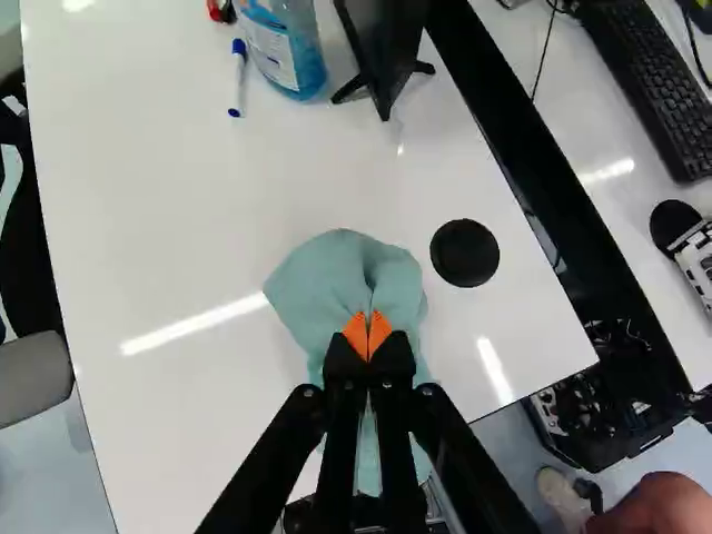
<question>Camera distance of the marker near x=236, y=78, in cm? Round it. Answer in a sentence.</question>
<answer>From where the picture was taken, the marker near x=236, y=78 is about 36 cm away.</answer>
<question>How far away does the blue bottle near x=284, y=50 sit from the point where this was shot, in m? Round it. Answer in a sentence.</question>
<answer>From the viewpoint of this photo, the blue bottle near x=284, y=50 is 0.30 m away.</answer>
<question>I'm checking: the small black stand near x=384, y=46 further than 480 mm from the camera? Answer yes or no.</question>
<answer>No</answer>
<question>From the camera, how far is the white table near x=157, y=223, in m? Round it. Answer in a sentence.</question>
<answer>Along the camera's viewing axis, the white table near x=157, y=223 is 0.34 m out.</answer>
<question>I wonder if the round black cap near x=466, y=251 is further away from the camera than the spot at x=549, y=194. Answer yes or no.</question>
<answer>No</answer>
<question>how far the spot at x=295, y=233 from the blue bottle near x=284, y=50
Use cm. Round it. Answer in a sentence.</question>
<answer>The estimated distance from the blue bottle near x=284, y=50 to the spot at x=295, y=233 is 21 cm.</answer>
